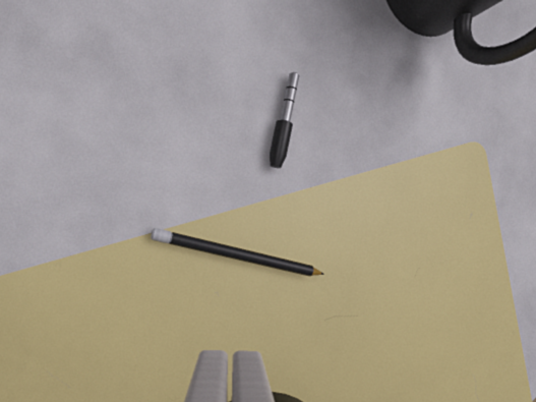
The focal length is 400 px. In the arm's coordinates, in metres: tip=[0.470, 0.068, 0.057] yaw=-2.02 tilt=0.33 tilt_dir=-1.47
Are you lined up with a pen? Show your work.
Pen: at (233, 252)
Going straight down, the gripper lands at: (162, 289)
Error right in the picture ≈ 0.039 m
Error up in the picture ≈ 0.021 m
Picture right, in the arm's axes = (cos(yaw), sin(yaw)) = (cos(-2.02), sin(-2.02)) = (-0.434, -0.901)
Picture up, in the arm's axes = (-sin(yaw), cos(yaw)) = (0.901, -0.434)
Move = error right * picture right + error up * picture up = 0.039 * (-0.434, -0.901) + 0.021 * (0.901, -0.434) = (0.002, -0.044) m
New position = tip + move = (0.470, 0.068) + (0.002, -0.044) = (0.472, 0.024) m
Length of the move = sqrt(0.002^2 + (-0.044)^2) = 0.044 m
Lined up (within 0.02 m)? 0.044 >= 0.02, so no
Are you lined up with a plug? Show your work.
Plug: at (284, 124)
Going straight down, the gripper lands at: (162, 289)
Error right in the picture ≈ 0.067 m
Error up in the picture ≈ 0.096 m
Picture right, in the arm's axes = (cos(yaw), sin(yaw)) = (cos(-2.02), sin(-2.02)) = (-0.434, -0.901)
Picture up, in the arm's axes = (-sin(yaw), cos(yaw)) = (0.901, -0.434)
Move = error right * picture right + error up * picture up = 0.067 * (-0.434, -0.901) + 0.096 * (0.901, -0.434) = (0.057, -0.102) m
New position = tip + move = (0.470, 0.068) + (0.057, -0.102) = (0.527, -0.034) m
Length of the move = sqrt(0.057^2 + (-0.102)^2) = 0.117 m
Lined up (within 0.02 m)? 0.117 >= 0.02, so no
